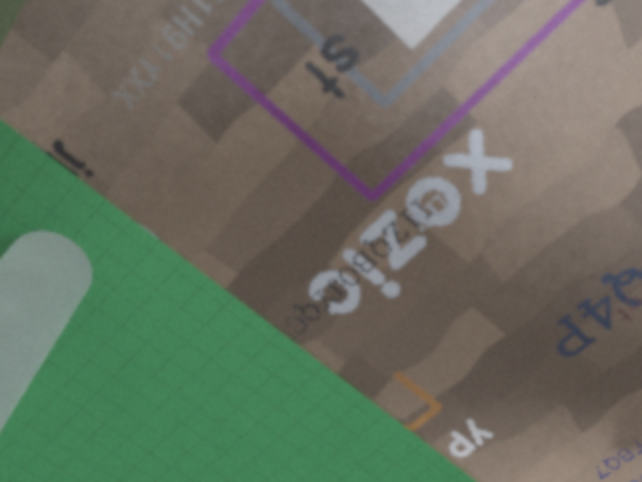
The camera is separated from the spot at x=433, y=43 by 0.13 m.
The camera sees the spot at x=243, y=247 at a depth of 0.15 m.
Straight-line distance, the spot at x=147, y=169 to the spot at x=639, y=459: 0.11 m.
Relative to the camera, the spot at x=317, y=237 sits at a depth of 0.14 m.
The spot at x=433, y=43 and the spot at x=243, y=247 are 0.05 m apart.
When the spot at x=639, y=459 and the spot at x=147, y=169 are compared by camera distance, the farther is the spot at x=639, y=459.
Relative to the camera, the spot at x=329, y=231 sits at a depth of 0.14 m.
